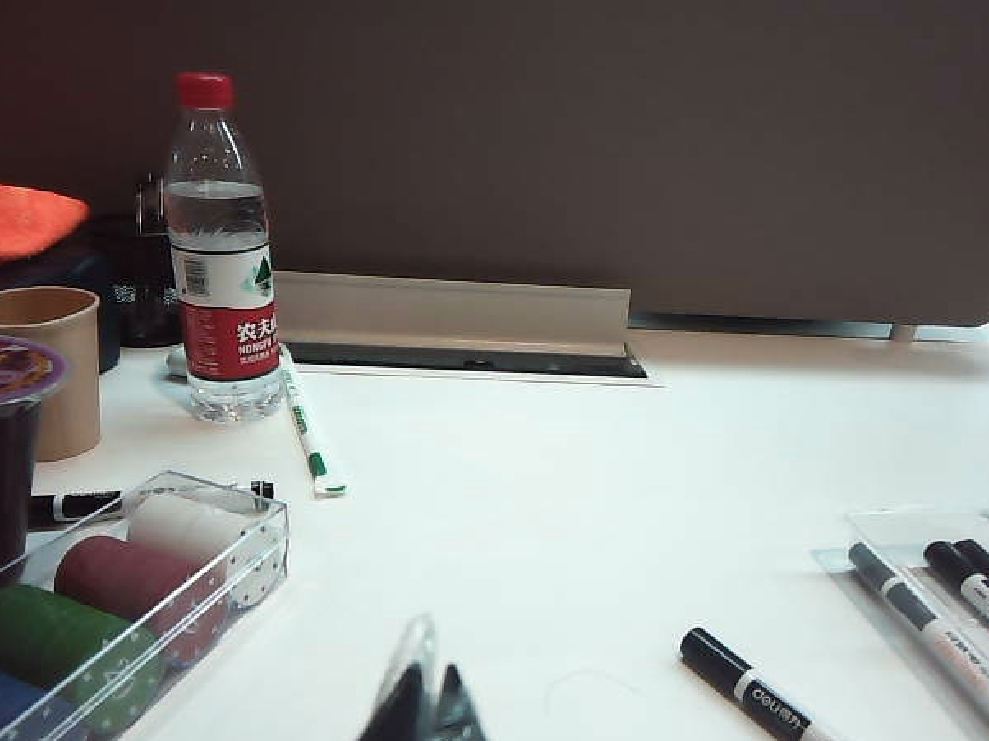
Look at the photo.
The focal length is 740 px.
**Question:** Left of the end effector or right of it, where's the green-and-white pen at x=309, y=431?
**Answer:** left

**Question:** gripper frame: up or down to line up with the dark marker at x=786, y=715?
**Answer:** down

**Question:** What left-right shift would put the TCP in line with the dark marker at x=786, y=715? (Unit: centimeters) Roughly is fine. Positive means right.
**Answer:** 12

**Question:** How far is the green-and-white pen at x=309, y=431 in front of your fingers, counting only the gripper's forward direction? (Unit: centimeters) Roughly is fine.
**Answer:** 37

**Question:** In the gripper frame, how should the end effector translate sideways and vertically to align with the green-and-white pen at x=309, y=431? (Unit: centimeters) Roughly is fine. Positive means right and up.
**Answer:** -13, -19

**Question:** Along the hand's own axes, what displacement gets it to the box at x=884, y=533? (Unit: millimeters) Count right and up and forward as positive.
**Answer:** 241, -217, 300

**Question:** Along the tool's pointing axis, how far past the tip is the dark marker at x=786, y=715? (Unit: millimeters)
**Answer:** 140

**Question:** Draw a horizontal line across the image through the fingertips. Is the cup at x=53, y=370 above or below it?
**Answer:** above

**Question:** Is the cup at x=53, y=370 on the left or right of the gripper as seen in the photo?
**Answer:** left

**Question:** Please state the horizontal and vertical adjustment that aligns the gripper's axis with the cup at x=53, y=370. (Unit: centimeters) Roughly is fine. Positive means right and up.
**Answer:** -19, -7

